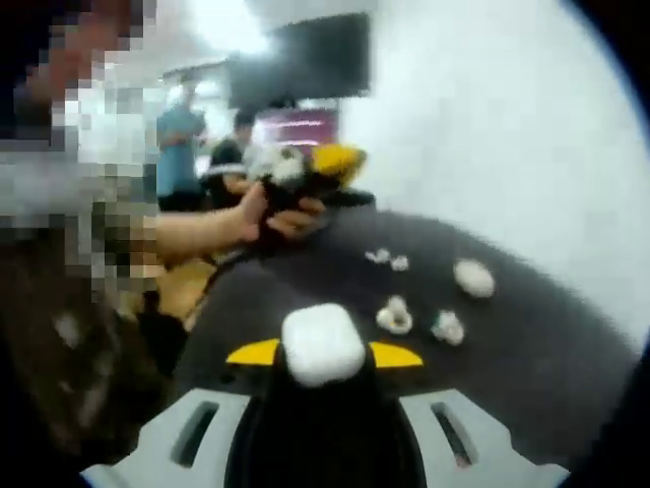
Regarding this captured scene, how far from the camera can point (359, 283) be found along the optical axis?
222 millimetres

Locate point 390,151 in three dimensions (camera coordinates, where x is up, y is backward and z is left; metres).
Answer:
(0.527, -1.099, -0.371)

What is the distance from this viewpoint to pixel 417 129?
2.750ft

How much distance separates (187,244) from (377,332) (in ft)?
0.865

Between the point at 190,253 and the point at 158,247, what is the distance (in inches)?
2.12

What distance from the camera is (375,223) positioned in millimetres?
512

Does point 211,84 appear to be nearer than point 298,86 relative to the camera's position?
No

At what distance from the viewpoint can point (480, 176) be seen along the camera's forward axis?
1.815 ft

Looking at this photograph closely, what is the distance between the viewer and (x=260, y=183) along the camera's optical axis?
254 millimetres

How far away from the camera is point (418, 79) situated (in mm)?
737

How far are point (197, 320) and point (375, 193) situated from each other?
4.374ft

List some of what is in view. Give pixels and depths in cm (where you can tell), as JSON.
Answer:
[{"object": "white case", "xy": [324, 343], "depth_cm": 9.8}, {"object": "dark table", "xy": [528, 355]}]

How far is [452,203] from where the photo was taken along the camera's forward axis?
70.7 cm

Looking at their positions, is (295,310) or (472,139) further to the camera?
(472,139)

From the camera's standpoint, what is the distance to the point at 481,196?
563 millimetres

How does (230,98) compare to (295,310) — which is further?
(230,98)

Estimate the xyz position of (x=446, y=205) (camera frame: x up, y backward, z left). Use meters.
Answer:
(0.155, -0.741, -0.477)

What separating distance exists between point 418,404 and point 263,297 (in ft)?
0.498
